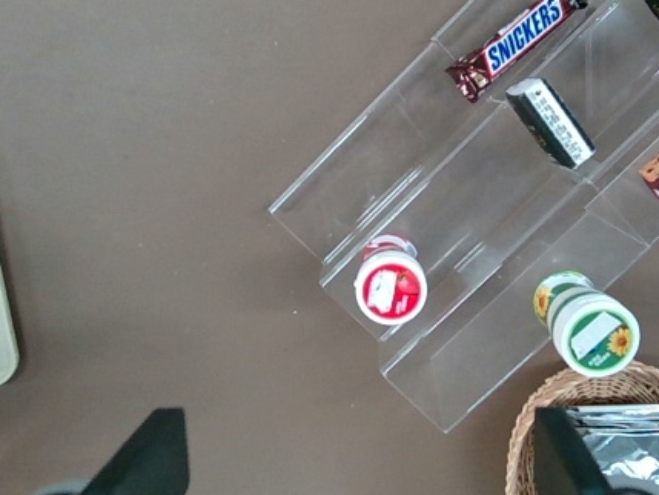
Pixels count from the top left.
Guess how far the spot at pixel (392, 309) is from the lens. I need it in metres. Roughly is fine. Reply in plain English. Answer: From the lens, the spot at pixel (392, 309) is about 0.42 m away.
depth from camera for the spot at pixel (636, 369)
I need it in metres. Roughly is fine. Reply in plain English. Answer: The distance between the lens and the spot at pixel (636, 369) is 0.57 m.
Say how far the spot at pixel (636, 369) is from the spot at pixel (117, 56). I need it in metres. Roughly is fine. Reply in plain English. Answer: The spot at pixel (117, 56) lies at a distance from the spot at pixel (636, 369) of about 0.58 m.
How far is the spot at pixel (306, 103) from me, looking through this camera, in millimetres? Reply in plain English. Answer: The spot at pixel (306, 103) appears at a camera distance of 580 mm.
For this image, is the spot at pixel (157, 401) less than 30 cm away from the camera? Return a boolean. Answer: false
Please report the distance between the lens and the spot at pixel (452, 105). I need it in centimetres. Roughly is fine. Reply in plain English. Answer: The camera sees the spot at pixel (452, 105) at a depth of 57 cm.
